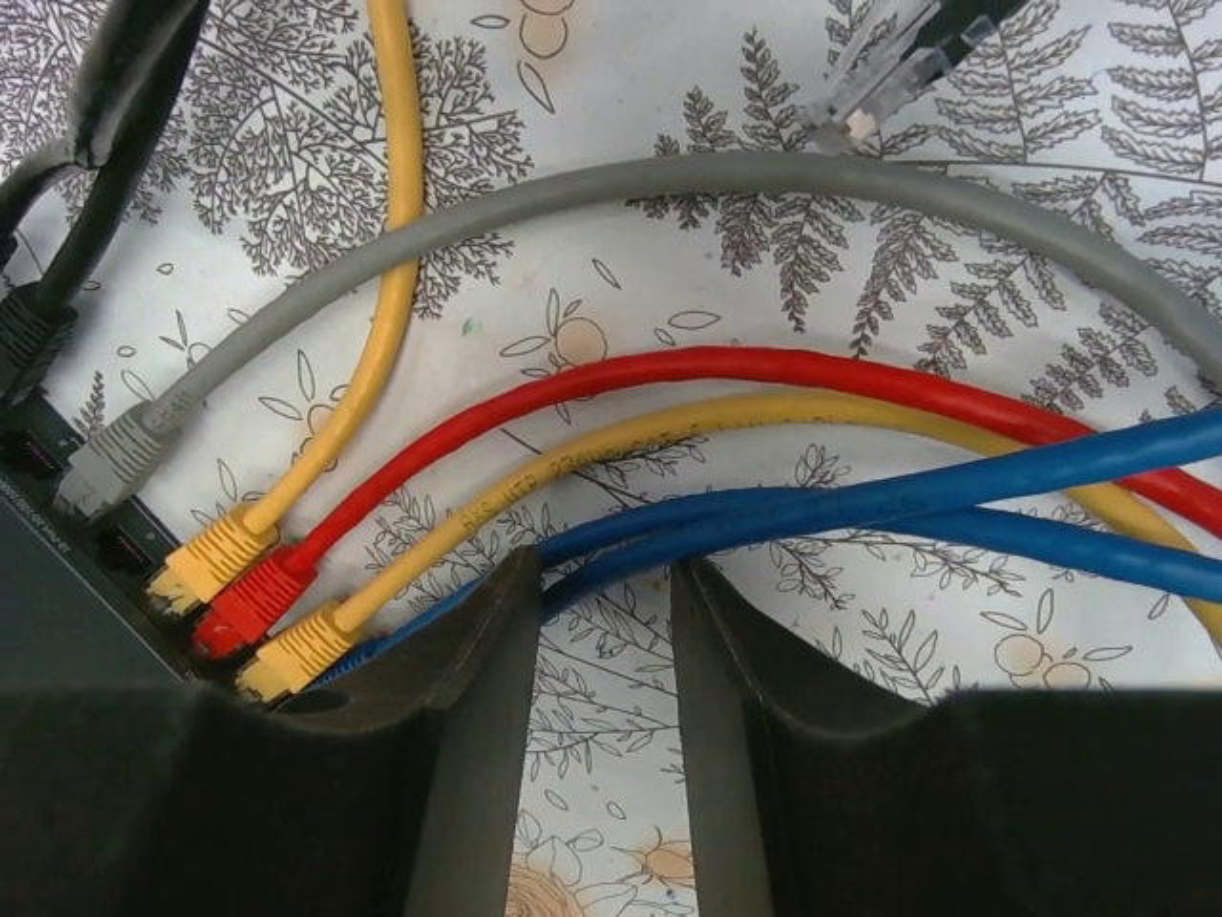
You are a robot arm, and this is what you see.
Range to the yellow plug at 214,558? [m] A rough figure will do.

0.16 m

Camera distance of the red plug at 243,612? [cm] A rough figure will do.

17 cm

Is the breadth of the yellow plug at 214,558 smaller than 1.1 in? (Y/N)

Y

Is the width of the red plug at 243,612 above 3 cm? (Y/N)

N

